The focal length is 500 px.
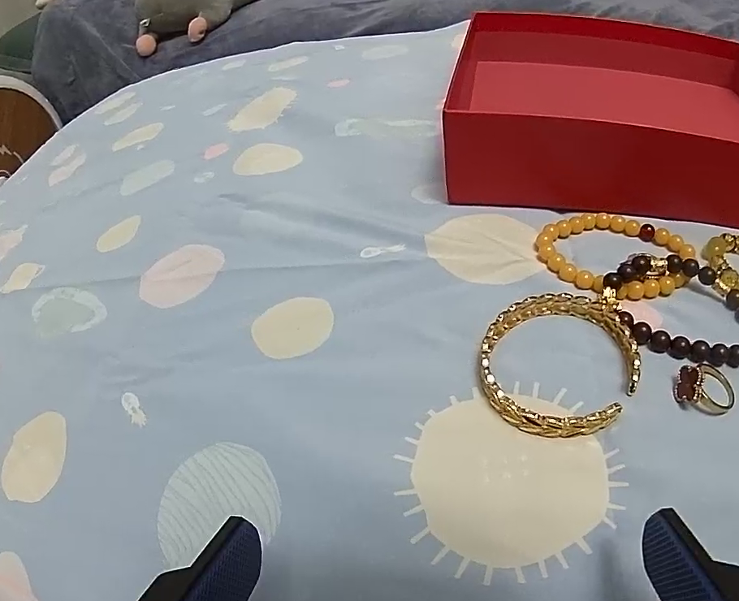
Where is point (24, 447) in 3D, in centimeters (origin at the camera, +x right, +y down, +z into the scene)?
(-16.2, 5.8, 18.3)

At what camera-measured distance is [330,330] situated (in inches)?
7.70

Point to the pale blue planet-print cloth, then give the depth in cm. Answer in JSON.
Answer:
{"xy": [204, 301], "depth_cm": 22.4}

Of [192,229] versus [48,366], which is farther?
[192,229]

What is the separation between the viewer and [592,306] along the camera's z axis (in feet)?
0.57

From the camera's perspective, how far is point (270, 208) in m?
0.27

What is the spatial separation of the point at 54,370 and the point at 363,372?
161mm

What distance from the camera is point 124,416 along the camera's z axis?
0.604 ft

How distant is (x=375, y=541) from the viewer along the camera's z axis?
13.2 centimetres

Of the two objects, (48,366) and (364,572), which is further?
(48,366)

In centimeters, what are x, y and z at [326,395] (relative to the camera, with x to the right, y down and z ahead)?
(-1.5, 3.3, 17.4)

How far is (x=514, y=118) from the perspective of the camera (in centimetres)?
19.9

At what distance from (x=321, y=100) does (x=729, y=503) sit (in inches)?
14.72

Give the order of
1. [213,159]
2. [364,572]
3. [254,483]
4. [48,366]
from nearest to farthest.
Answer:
1. [364,572]
2. [254,483]
3. [48,366]
4. [213,159]

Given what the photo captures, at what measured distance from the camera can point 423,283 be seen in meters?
0.20

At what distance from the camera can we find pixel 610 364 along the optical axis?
6.34 inches

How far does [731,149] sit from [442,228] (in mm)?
141

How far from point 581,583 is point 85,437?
0.630 feet
